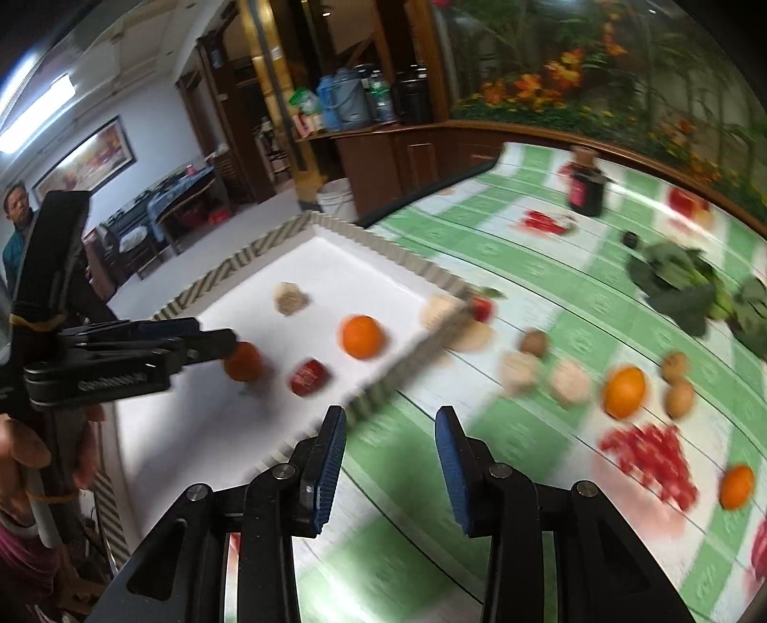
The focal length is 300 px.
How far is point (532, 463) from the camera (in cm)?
14.2
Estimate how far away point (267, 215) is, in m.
2.693
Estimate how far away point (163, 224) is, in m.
2.545
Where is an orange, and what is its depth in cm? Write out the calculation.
Pixel: (363, 338)
Edge pixels: (340, 337), (385, 337)
Size in pixels = 385 − 340 = 45 px
Actual size ≈ 3.1 cm
Distance from the camera = focal length × actual size / size in pixels = 300 × 3.1 / 45 = 20.7 cm
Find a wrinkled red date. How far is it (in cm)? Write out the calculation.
Pixel: (310, 375)
Edge pixels: (297, 368), (318, 389)
Size in pixels = √((318 − 297)² + (389 − 368)²) = 30 px
Actual size ≈ 2.0 cm
Distance from the camera = focal length × actual size / size in pixels = 300 × 2.0 / 30 = 20.0 cm
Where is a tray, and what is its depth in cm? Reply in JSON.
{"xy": [216, 431], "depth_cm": 18.6}
